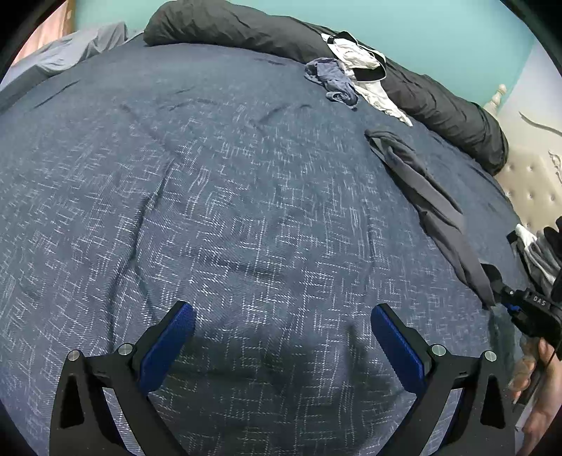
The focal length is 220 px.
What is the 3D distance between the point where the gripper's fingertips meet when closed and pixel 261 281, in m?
0.016

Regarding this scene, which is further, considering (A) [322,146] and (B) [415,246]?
(A) [322,146]

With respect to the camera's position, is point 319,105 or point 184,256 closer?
point 184,256

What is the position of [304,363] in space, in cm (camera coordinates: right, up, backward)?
(1.4, -7.6, -11.8)

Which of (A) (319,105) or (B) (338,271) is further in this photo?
(A) (319,105)

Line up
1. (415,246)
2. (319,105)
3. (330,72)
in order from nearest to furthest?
(415,246) < (319,105) < (330,72)

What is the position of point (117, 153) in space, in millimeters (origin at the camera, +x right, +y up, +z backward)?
(-149, 79, -144)

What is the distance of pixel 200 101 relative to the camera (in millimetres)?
231

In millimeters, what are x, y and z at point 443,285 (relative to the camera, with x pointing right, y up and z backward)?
(174, -49, -183)

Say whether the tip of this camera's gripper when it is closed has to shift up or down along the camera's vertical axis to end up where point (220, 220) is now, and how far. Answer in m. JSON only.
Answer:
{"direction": "up", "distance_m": 0.048}

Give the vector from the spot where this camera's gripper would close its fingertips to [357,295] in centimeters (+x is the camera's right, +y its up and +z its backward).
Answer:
(5.6, -0.6, -1.9)

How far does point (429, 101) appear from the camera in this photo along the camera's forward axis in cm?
57.7

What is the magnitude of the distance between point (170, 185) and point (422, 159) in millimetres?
485

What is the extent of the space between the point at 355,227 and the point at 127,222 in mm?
180

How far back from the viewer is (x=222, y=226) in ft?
0.473

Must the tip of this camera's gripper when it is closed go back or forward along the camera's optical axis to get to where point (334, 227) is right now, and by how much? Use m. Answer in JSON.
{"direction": "forward", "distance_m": 0.043}

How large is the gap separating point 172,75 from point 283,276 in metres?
0.409

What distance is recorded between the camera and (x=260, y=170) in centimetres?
18.3

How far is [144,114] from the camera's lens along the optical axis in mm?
185

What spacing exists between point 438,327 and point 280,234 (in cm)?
17.4

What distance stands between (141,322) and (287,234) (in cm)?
11.4

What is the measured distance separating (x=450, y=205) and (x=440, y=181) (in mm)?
201

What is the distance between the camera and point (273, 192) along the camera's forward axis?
0.173 meters

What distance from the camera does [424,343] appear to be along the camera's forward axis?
68 mm

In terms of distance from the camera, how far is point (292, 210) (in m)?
0.169

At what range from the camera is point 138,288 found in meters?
0.108

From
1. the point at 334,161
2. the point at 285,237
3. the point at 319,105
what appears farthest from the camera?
the point at 319,105
